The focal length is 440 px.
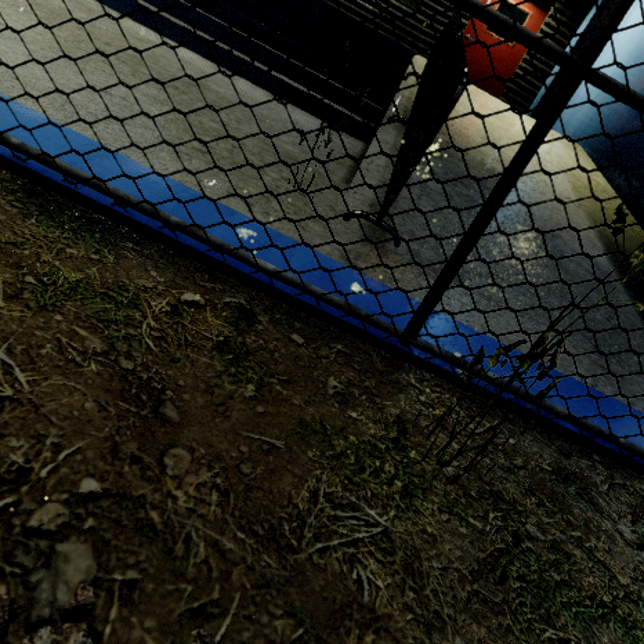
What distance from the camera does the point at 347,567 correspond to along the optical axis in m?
0.93

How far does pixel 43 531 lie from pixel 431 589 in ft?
2.40

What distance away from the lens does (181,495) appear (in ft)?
2.97

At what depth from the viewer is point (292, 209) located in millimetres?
2358

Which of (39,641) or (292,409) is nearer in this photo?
(39,641)

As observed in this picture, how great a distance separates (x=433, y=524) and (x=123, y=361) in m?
0.84

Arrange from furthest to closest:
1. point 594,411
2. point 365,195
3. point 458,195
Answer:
1. point 458,195
2. point 365,195
3. point 594,411

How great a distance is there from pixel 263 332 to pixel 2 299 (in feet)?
2.17

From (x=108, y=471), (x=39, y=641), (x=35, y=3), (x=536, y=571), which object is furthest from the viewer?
(x=35, y=3)

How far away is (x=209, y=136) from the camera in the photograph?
9.21ft

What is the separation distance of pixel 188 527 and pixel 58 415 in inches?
13.3

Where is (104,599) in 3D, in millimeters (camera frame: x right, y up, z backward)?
(-318, -405, -731)

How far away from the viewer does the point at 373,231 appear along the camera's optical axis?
8.48 feet

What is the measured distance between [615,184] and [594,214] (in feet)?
6.47

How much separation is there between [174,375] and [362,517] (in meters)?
0.56

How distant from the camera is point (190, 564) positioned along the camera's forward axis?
816 millimetres

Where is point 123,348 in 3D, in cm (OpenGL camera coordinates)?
(-48, -6, -113)

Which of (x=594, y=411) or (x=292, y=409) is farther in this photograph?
(x=594, y=411)

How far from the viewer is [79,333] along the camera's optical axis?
3.66 ft

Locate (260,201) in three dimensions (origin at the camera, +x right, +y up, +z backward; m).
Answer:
(-0.31, 0.63, -2.25)

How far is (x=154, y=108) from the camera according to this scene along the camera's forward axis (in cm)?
277

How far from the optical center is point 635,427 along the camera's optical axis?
6.50 feet

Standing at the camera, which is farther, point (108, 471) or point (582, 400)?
point (582, 400)
